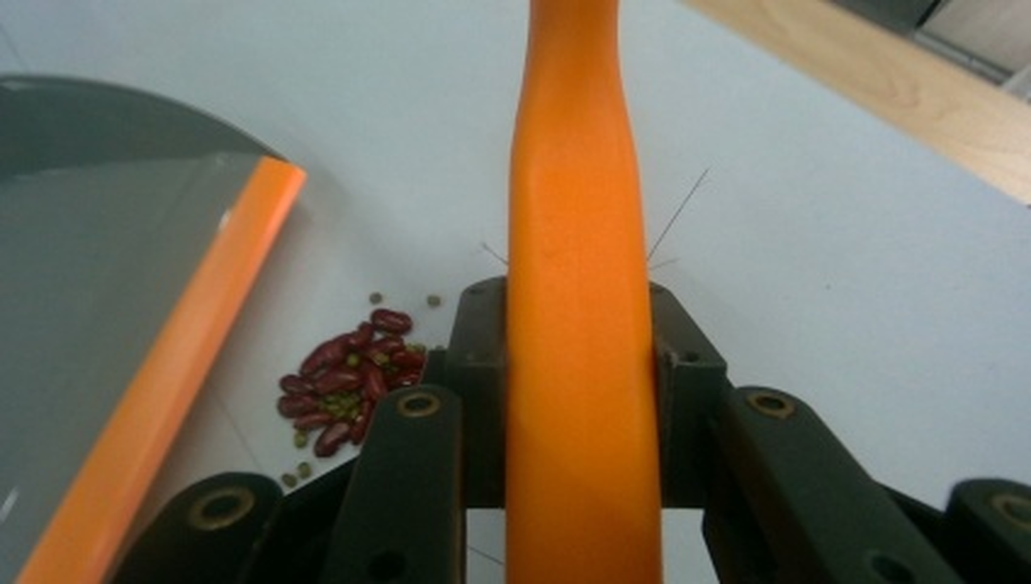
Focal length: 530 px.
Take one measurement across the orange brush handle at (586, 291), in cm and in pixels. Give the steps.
Actual span ≈ 2.3 cm
Edges: (509, 291), (648, 291)
Apparent span = 648 − 509 = 139 px
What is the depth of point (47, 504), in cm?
16.3
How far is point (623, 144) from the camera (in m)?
0.10
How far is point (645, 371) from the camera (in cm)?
8.2
